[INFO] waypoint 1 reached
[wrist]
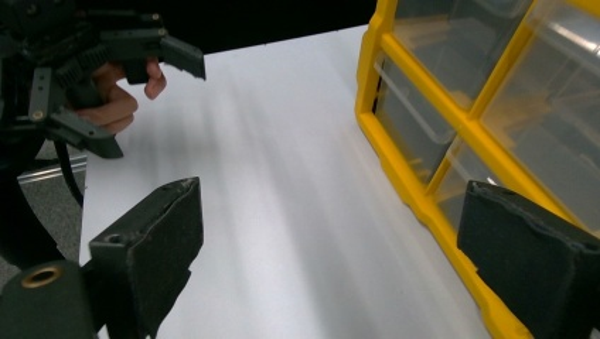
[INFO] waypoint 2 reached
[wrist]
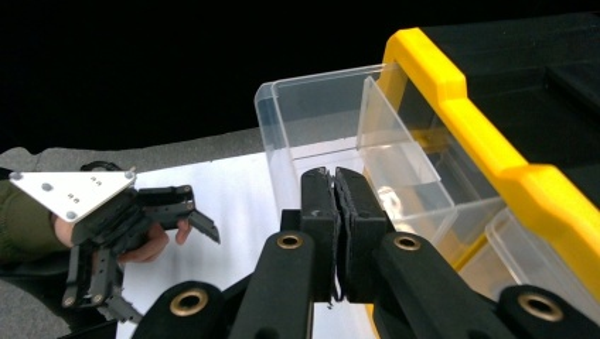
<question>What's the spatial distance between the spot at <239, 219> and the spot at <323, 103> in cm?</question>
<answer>29.9 cm</answer>
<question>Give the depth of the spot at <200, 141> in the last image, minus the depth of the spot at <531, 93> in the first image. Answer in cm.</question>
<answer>116.1 cm</answer>
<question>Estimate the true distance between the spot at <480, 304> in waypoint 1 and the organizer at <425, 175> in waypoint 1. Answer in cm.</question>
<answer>11.2 cm</answer>
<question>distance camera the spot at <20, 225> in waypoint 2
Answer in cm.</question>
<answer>34.0 cm</answer>
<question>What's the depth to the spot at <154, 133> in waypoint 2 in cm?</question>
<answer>119.8 cm</answer>
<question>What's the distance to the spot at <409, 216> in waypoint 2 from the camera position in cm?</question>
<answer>13.8 cm</answer>
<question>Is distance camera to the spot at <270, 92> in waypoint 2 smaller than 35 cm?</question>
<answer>Yes</answer>
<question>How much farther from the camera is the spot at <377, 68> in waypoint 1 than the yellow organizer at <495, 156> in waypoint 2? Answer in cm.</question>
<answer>15.2 cm</answer>
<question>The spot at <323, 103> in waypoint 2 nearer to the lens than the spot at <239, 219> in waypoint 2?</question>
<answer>Yes</answer>
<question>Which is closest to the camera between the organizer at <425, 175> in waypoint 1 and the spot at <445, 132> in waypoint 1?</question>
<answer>The spot at <445, 132> in waypoint 1</answer>
